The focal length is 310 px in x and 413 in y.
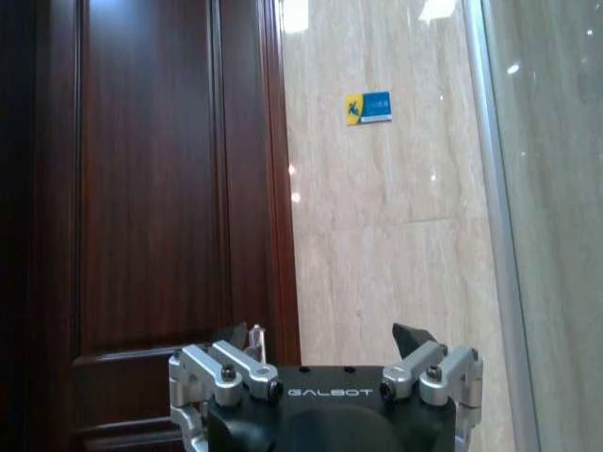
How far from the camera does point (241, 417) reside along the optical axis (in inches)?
4.44

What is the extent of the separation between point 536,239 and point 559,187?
0.126 m

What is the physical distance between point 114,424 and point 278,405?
90.0 centimetres

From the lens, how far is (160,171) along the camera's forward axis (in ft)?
2.841

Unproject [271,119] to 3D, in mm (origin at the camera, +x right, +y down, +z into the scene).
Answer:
(-79, -214, 764)

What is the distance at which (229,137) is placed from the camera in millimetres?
877

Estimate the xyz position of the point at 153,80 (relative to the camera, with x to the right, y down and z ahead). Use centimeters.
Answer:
(-44.3, -33.7, 89.1)

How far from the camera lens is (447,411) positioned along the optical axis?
0.384 feet

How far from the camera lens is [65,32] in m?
0.899

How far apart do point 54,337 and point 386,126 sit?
985 millimetres

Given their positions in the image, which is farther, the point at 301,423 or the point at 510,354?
the point at 510,354

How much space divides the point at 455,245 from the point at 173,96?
838 millimetres

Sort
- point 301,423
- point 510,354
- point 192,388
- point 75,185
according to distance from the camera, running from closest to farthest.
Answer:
point 301,423 → point 192,388 → point 510,354 → point 75,185

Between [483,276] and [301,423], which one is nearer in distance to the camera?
[301,423]

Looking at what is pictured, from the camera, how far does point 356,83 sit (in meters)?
0.795

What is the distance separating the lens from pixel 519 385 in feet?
2.251

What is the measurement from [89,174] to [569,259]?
1281 mm

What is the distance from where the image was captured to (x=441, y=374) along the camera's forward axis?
125 mm

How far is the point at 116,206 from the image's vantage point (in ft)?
2.805

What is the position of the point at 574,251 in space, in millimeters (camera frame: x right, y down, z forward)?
(667, 36, 734)

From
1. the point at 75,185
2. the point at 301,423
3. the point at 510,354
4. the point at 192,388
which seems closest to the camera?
the point at 301,423

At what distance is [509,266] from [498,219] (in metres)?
0.088
